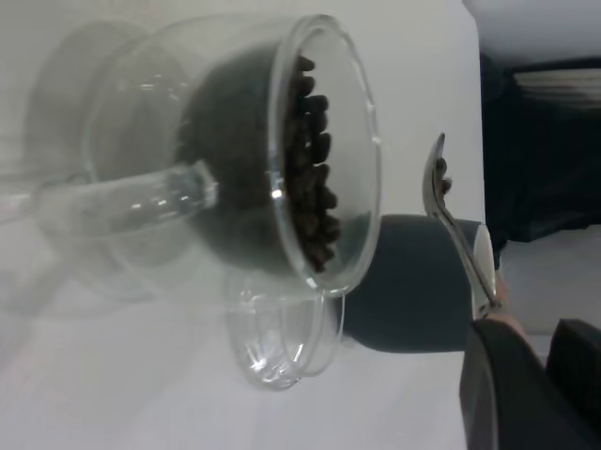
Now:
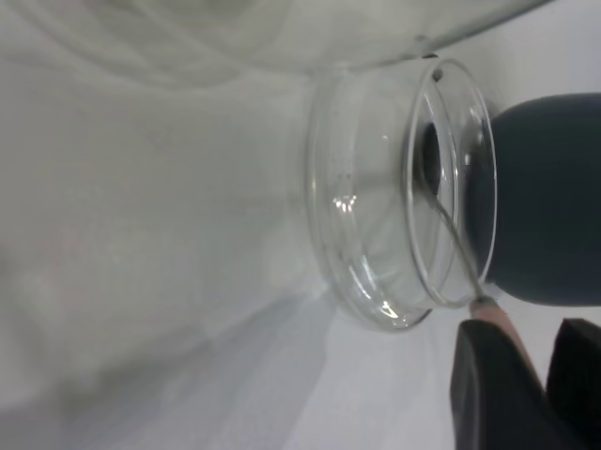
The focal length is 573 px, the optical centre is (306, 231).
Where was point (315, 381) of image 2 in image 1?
[234, 437]
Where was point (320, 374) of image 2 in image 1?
[237, 432]
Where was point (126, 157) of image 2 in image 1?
[137, 347]
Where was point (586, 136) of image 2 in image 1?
[400, 259]
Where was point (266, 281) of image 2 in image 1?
[205, 388]
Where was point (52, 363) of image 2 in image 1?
out of view
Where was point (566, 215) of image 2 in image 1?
[389, 309]
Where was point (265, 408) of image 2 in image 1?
out of view
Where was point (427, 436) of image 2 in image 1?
out of view
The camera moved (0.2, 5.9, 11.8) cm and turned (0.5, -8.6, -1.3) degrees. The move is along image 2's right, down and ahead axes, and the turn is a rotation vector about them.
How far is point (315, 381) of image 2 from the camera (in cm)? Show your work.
Match in image 1: (234, 437)
Lens distortion: small
Without the rotation = (234, 437) rotated by (-0.5, 8.6, 1.3) degrees = (316, 440)
Disparity in y = 440 - 381 = 59 px
Pixels from centre = 440 - 231 = 209 px
Depth = (focal length × move down - pixels from centre × move ahead) / disparity = (573 × 5.9 - 209 × 11.8) / 59 = (3380.7 - 2466.2) / 59 = 914.5 / 59 = 15.5 cm
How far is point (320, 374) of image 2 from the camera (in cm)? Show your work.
Match in image 1: (237, 432)
Lens distortion: small
Without the rotation = (237, 432) rotated by (-0.5, 8.6, 1.3) degrees = (319, 436)
Disparity in y = 436 - 374 = 62 px
Pixels from centre = 436 - 231 = 205 px
Depth = (focal length × move down - pixels from centre × move ahead) / disparity = (573 × 5.9 - 205 × 11.8) / 62 = (3380.7 - 2419) / 62 = 961.7 / 62 = 15.5 cm
